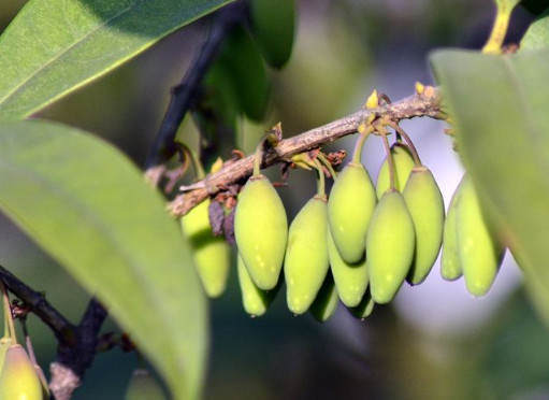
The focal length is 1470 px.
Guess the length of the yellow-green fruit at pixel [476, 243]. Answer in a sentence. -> That's around 1.8cm.
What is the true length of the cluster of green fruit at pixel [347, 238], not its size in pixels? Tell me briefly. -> 4.7cm end to end.
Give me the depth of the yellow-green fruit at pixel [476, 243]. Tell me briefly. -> 22.1cm.
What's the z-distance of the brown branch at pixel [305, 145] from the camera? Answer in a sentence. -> It's roughly 24.9cm from the lens.
